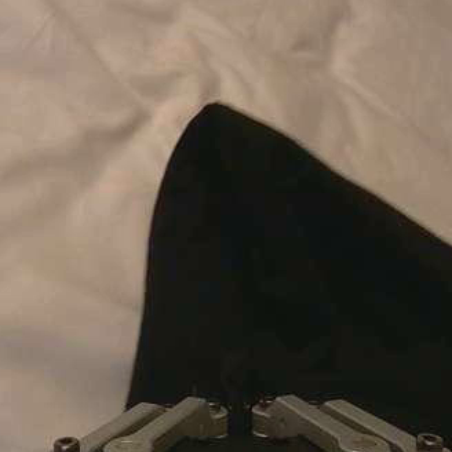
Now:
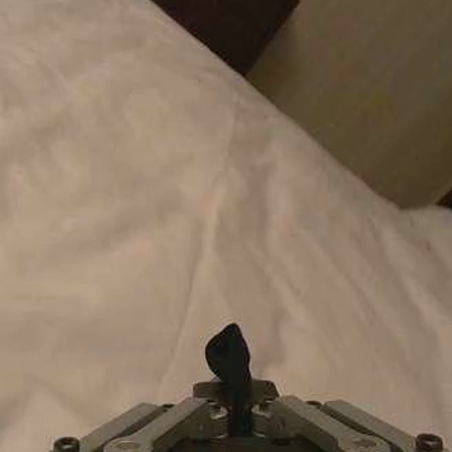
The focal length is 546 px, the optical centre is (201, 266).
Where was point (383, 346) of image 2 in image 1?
[447, 20]
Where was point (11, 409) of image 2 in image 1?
[171, 10]
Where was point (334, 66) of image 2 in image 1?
out of view
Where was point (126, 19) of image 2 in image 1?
out of view
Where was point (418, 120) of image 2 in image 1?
out of view
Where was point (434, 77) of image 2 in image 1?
out of view
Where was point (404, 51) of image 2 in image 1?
out of view
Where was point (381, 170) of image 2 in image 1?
out of view
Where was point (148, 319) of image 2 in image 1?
out of view
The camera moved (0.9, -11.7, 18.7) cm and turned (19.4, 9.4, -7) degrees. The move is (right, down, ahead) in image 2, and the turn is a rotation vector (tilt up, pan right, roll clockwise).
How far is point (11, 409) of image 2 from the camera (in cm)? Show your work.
Match in image 1: (171, 10)
Lens distortion: small
Corrected for the turn = (171, 10) rotated by (-19.4, -9.4, 7) degrees = (105, 202)
Shift in y = 202 − 409 = -207 px
Pixels from centre = 202 − 266 = -64 px
Depth = (focal length × move down − pixels from centre × move ahead) / shift = (546 × (-11.7) − (-64) × 18.7) / (-207) = (-6388.2 − (-1196.8)) / (-207) = -5191.4 / (-207) = 25.1 cm
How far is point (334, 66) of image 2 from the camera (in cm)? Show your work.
Match in image 1: out of view, so can't triangulate
Depth by eye ≈ 313.2 cm
